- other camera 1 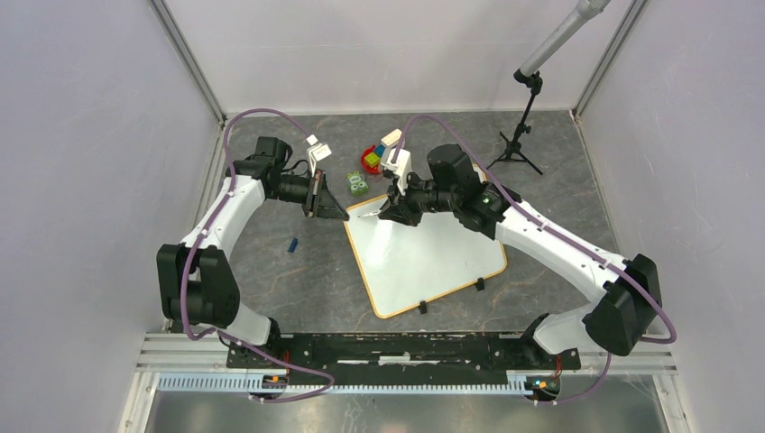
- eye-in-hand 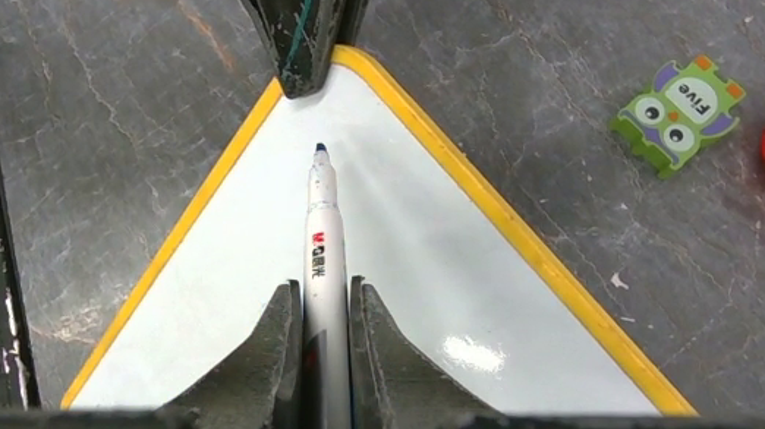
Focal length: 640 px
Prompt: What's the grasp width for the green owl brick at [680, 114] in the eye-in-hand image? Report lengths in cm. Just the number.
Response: 4.6

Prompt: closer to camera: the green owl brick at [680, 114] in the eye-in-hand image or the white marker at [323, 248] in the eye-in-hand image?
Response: white marker

